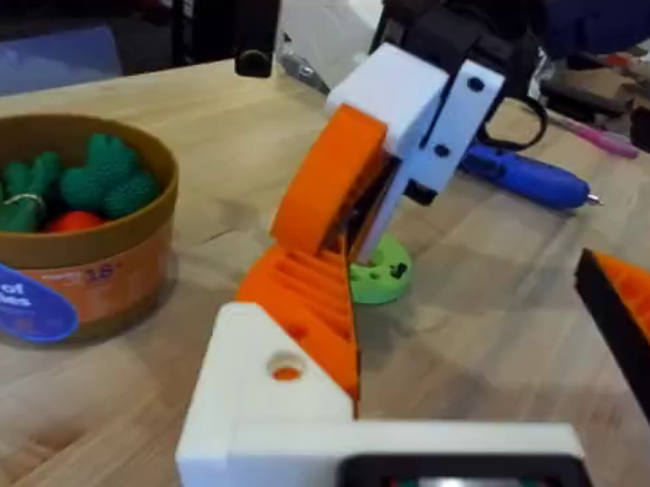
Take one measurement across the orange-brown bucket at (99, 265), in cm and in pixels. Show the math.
Physical span ≈ 15.5 cm
Opposite edges: (48, 115), (48, 341)
Span in the image = 341 − 115 = 226 px
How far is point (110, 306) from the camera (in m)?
0.306
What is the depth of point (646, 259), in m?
0.574
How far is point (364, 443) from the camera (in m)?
0.085
